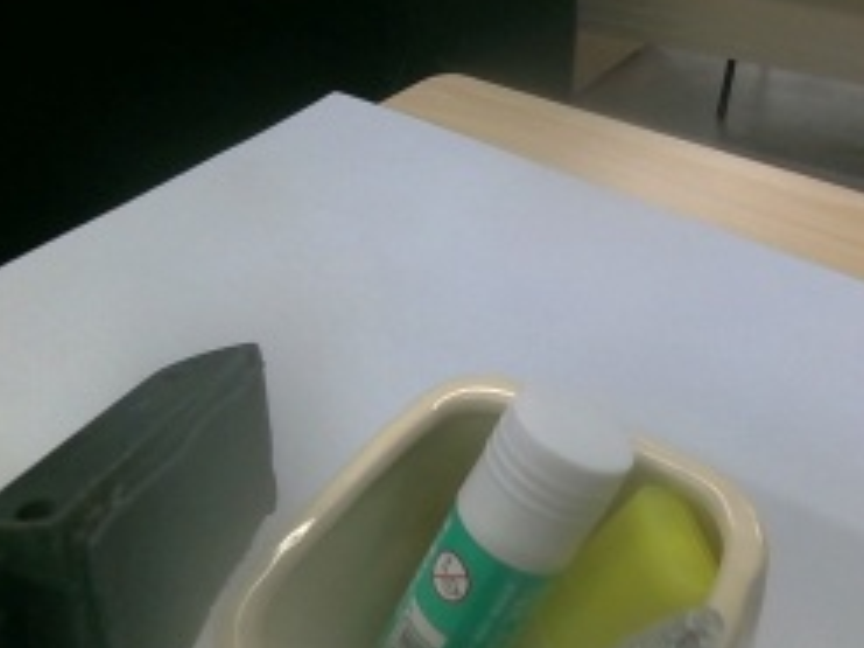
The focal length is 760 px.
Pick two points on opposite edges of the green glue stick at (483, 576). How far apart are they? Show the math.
Physical size ~ 2.3 cm
Opposite edges: (431, 547), (534, 606)
Apparent size = sqrt((534 - 431)**2 + (606 - 547)**2) = 119 px
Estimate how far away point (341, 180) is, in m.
0.453
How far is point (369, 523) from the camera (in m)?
0.160
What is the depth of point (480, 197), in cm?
42.4
